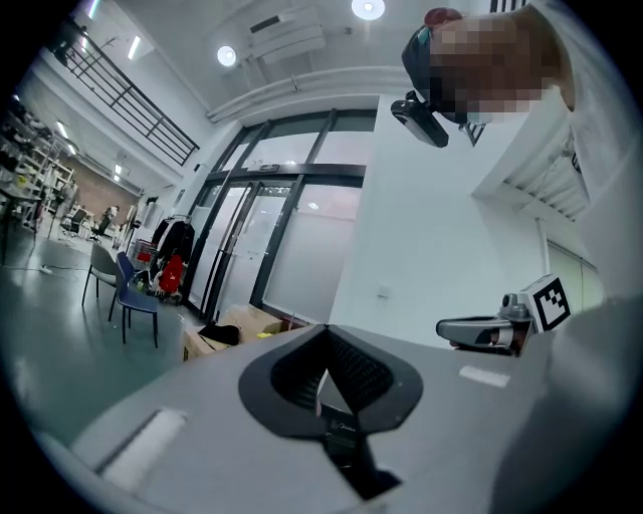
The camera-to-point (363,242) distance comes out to 4.3 ft.
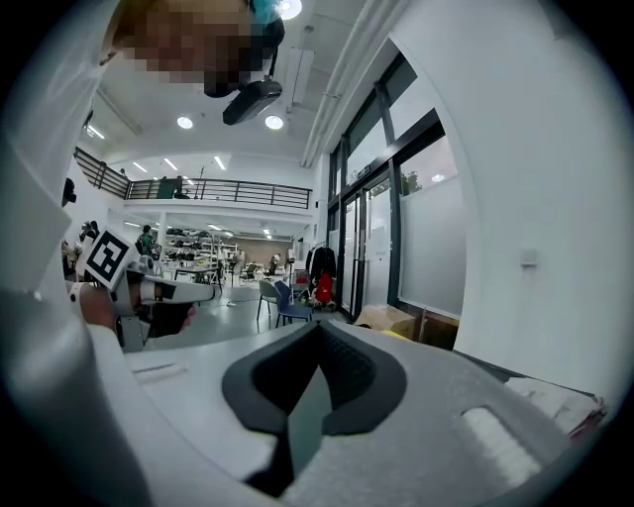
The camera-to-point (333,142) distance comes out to 12.6 ft.
